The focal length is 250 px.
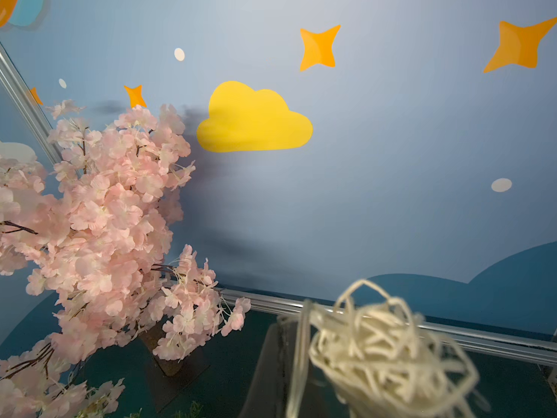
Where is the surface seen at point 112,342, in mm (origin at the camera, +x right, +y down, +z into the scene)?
(-310, 231, 476)

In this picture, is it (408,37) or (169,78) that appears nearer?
(408,37)

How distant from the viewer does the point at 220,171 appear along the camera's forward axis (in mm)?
563

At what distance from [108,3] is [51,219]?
1.239 feet

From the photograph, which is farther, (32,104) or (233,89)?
(32,104)

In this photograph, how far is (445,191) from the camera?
0.444 meters

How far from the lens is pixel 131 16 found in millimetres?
451

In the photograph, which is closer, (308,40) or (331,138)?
(308,40)

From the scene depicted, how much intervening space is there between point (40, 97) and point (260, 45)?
0.613 metres

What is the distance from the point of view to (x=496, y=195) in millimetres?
423

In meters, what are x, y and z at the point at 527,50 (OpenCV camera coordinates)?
(0.316, -0.188, 0.317)

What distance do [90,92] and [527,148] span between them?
2.749 feet

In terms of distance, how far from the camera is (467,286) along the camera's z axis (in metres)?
0.531

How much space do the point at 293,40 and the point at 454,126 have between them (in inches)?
10.91

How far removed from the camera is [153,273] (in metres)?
0.473

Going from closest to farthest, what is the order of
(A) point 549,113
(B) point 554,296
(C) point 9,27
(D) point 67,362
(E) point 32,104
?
(A) point 549,113 < (D) point 67,362 < (B) point 554,296 < (C) point 9,27 < (E) point 32,104

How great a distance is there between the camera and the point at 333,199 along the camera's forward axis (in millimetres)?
516

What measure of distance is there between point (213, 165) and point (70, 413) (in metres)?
0.458

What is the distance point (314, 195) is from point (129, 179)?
33.4 centimetres

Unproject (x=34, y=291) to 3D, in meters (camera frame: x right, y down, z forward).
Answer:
(-0.416, 0.130, 0.429)

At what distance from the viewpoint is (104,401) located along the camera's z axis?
0.449 m

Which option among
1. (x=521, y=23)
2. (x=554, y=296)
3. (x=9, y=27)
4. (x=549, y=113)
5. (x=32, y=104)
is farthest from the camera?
(x=32, y=104)

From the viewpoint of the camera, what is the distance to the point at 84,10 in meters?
0.476
